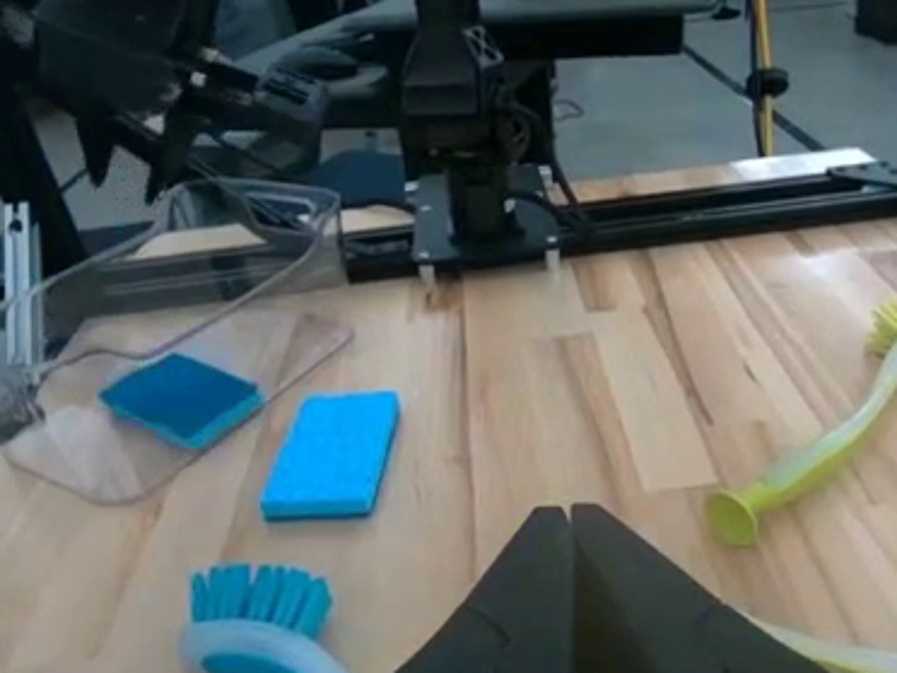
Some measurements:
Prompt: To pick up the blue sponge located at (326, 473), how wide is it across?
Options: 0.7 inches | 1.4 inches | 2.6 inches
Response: 2.6 inches

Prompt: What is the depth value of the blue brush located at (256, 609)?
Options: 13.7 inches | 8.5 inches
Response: 13.7 inches

